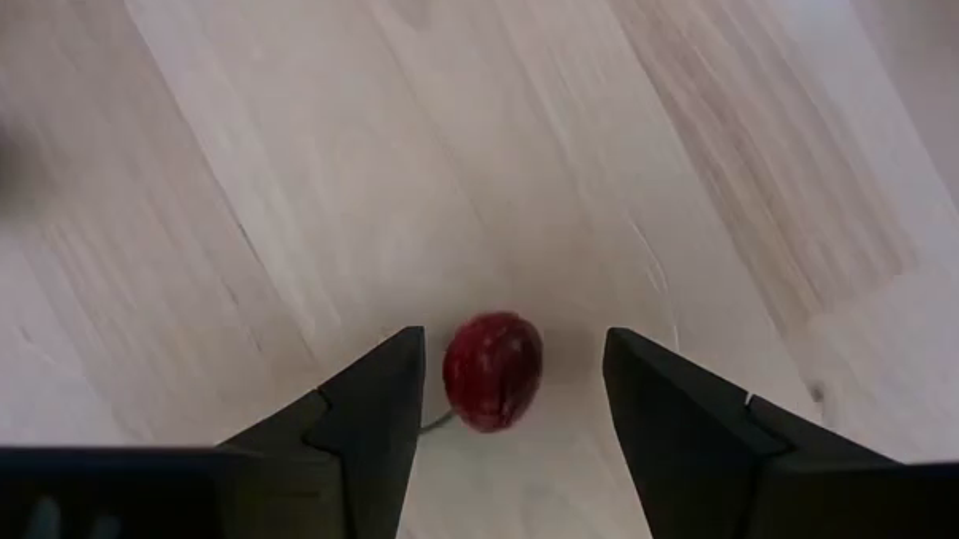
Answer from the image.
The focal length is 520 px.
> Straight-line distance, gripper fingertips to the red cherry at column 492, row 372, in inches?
0.6 inches
